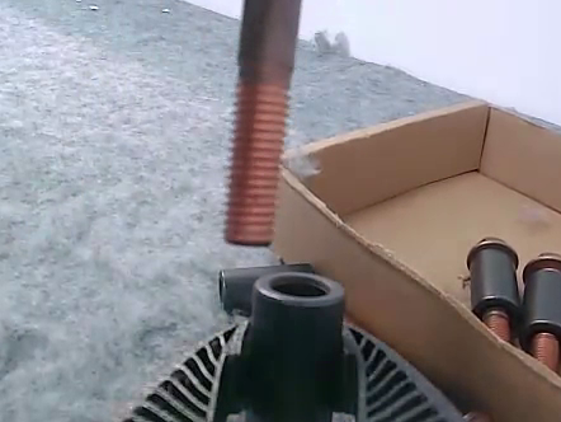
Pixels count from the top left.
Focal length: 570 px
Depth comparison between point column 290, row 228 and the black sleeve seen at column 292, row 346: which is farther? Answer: point column 290, row 228
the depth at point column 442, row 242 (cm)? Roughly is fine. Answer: 27
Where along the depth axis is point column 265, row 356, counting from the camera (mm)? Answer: 114
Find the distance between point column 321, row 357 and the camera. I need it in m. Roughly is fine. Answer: 0.11
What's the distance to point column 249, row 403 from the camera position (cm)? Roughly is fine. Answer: 12
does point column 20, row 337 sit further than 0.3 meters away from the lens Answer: No
